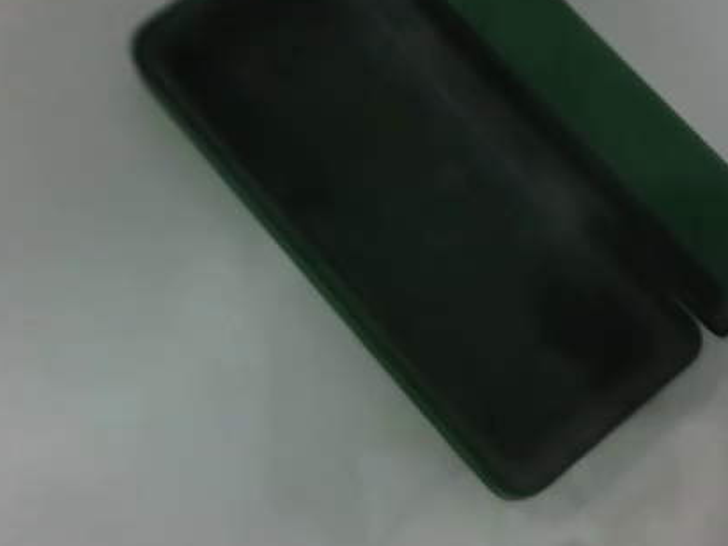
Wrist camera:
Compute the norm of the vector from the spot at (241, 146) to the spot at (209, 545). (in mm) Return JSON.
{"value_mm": 107}
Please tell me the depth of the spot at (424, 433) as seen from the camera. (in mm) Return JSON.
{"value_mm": 283}
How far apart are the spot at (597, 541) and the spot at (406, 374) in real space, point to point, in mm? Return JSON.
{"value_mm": 65}
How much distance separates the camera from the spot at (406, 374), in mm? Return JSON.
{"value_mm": 279}
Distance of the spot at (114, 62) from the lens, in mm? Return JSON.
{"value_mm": 311}
